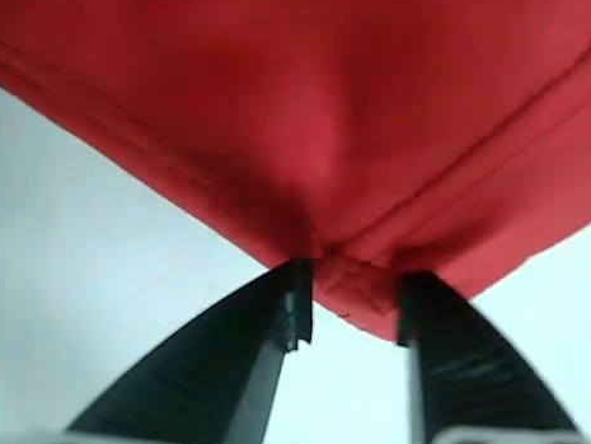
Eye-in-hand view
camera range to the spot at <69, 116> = 14.0 cm
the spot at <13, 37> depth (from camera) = 13.5 cm
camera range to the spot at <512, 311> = 15.2 cm
